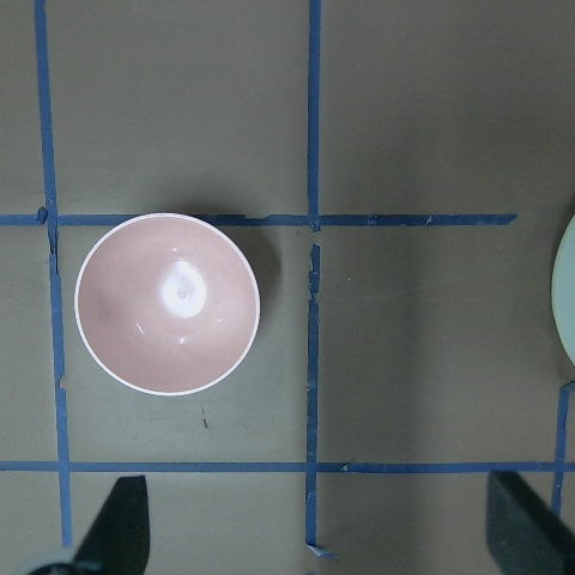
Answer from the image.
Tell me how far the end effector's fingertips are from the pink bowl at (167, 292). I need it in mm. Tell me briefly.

Distance is 370 millimetres.

